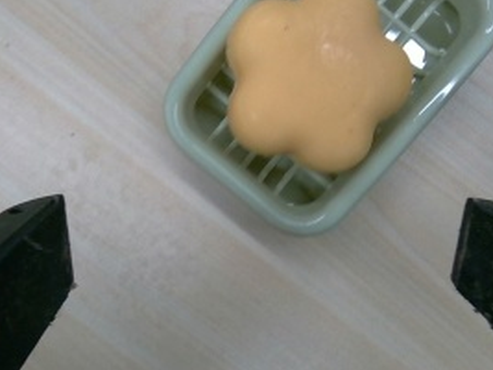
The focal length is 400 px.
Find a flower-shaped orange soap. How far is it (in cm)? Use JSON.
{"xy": [324, 74], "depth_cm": 13.5}
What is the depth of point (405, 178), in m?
0.183
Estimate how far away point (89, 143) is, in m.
0.192
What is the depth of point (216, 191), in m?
0.189
